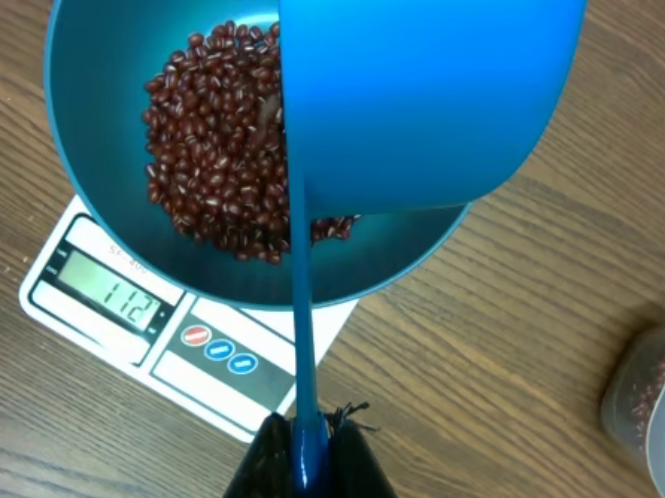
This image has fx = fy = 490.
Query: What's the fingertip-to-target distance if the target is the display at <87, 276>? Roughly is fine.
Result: 199 mm, roughly.
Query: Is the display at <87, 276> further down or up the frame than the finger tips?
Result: In the frame, the display at <87, 276> appears further up.
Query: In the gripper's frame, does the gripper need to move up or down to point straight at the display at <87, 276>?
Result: Go down.
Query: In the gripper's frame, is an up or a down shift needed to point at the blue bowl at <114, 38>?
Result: It's up in the gripper's frame.
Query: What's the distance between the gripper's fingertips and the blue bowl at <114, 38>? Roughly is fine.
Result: The blue bowl at <114, 38> is 186 mm away.
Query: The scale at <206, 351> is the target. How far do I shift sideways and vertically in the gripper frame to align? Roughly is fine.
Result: The gripper should go 63 mm to the left and 76 mm down.
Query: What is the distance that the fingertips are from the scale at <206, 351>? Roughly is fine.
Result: Looks like 173 mm.
